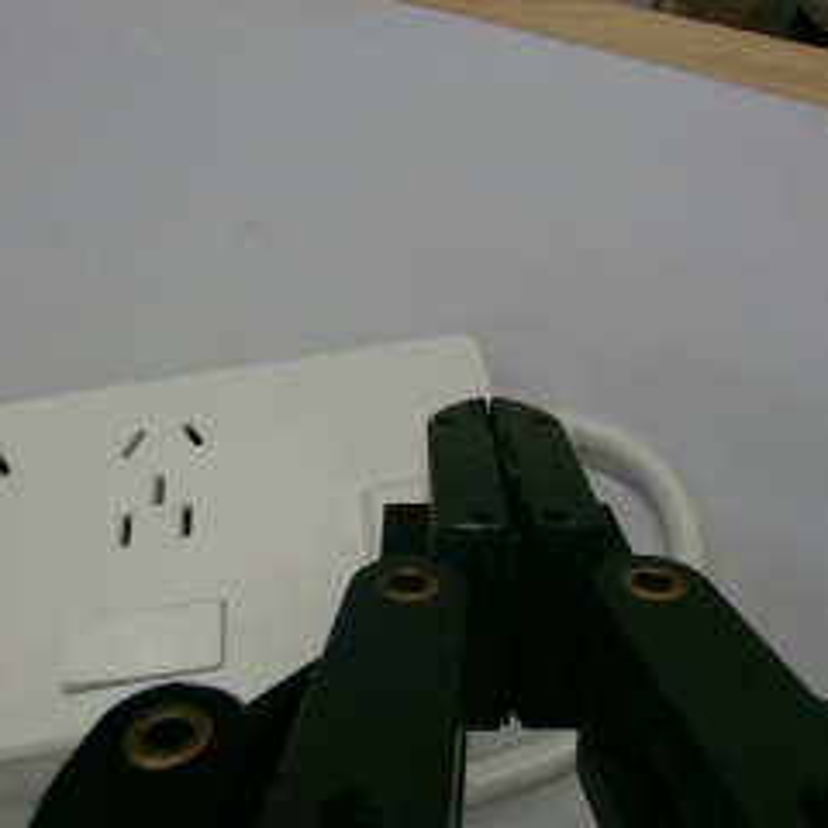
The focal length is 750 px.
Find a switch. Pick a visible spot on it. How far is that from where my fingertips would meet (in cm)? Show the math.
Where the fingertips would meet: pixel (481, 471), depth ~ 11.2 cm
Switch: pixel (125, 646), depth ~ 13.7 cm
Forward = object depth - fingertip depth = 13.7 - 11.2 = 2.5 cm
Right of the fingertips ~ -6.3 cm
Down from the fingertips ~ 3.4 cm
Distance = sqrt(forward**2 + right**2 + down**2) = sqrt(2.5**2 + (-6.3)**2 + 3.4**2) = 7.6 cm
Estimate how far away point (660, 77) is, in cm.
30.9
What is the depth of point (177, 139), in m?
0.300
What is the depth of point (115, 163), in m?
0.292
